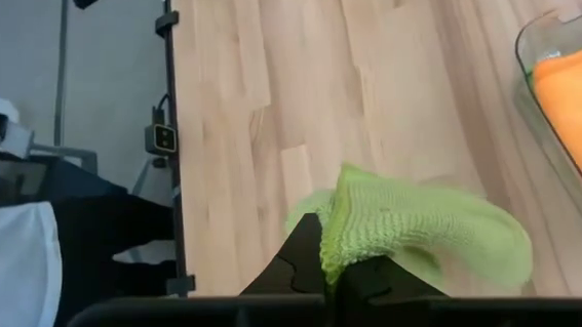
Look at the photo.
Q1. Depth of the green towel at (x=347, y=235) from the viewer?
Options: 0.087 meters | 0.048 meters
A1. 0.087 meters

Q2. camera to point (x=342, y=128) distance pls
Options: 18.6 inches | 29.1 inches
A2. 18.6 inches

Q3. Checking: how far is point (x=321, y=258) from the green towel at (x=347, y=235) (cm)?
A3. 1.3 centimeters.

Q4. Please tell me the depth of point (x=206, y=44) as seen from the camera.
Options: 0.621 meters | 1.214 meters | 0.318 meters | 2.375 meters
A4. 0.621 meters

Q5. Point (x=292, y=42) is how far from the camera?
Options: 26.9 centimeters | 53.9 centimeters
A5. 53.9 centimeters

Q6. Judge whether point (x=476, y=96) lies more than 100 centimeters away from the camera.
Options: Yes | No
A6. No

